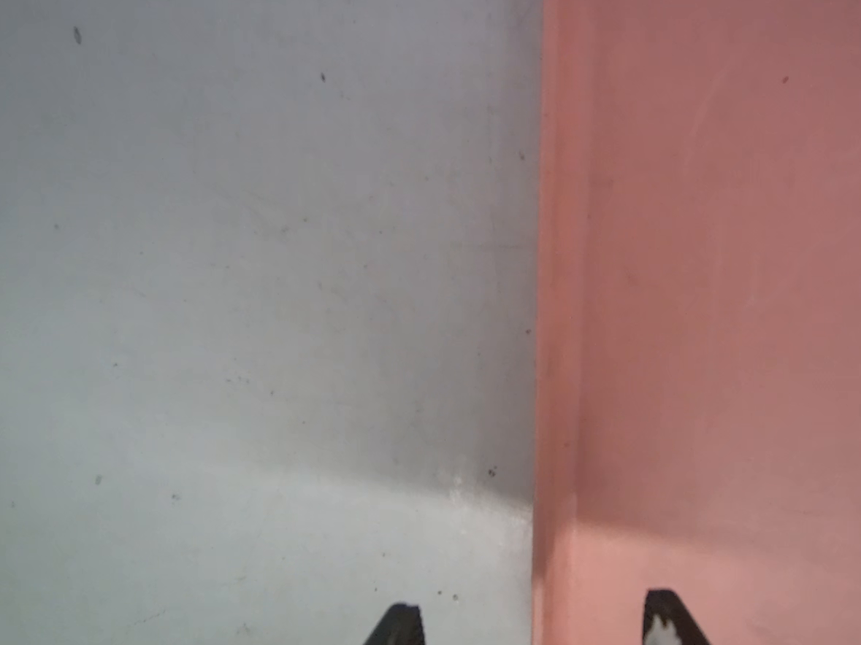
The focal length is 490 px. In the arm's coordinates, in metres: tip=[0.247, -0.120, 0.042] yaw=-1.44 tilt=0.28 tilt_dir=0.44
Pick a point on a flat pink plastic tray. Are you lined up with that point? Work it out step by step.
Flat pink plastic tray: pixel (846, 281)
Where the gripper would land: (508, 522)
Error right in the picture ≈ 0.071 m
Error up in the picture ≈ 0.058 m
Picture right, in the arm's axes = (cos(yaw), sin(yaw)) = (cos(-1.44), sin(-1.44)) = (0.130, -0.991)
Picture up, in the arm's axes = (-sin(yaw), cos(yaw)) = (0.991, 0.130)
Move = error right × picture right + error up × picture up = 0.071 × (0.130, -0.991) + 0.058 × (0.991, 0.130) = (0.067, -0.063) m
Target = tip + move = (0.247, -0.120) + (0.067, -0.063) = (0.314, -0.183) m
Distance to move = √(0.067² + (-0.063)²) = 0.092 m
Lined up (within 0.02 m)? 0.092 ≥ 0.02, so no
